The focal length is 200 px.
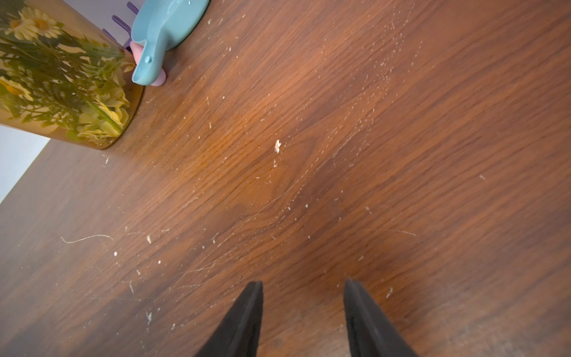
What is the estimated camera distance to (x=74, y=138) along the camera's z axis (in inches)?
10.08

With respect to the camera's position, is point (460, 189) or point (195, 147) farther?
point (195, 147)

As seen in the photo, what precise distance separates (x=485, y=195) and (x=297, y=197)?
0.109m

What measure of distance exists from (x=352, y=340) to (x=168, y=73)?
0.338 meters

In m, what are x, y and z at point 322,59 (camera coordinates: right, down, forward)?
(0.026, -0.096, 0.173)

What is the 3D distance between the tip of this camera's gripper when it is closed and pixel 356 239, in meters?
0.052

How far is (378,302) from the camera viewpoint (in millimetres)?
116

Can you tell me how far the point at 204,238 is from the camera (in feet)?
0.596

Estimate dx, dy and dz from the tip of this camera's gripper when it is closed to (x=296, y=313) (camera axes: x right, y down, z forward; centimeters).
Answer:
(-0.2, 3.3, 3.9)

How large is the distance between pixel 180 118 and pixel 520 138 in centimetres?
29.2

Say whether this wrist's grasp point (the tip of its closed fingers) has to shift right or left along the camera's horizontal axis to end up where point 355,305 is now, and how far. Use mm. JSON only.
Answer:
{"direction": "right", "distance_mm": 20}

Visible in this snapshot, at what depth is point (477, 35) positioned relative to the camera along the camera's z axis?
127 mm

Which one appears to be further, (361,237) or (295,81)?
(295,81)

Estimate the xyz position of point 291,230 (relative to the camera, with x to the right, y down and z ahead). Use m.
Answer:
(0.000, 0.035, 0.148)

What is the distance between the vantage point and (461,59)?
0.127 m

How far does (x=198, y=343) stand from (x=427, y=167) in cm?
20.7

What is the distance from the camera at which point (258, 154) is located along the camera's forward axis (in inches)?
6.99

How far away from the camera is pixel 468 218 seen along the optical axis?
10.8cm

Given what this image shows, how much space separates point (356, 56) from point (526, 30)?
3.79 inches

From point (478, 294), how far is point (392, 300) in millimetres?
40

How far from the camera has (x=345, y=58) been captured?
163 mm

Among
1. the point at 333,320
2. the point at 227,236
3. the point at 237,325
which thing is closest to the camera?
the point at 237,325

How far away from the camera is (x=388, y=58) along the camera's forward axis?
14.8cm

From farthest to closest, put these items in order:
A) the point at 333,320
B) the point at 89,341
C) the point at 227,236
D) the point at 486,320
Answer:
the point at 89,341 → the point at 227,236 → the point at 333,320 → the point at 486,320

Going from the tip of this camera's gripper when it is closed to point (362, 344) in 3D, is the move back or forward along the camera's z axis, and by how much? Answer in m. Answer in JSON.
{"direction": "back", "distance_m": 0.022}

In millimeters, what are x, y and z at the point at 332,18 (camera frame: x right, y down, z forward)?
(36, -133, 178)
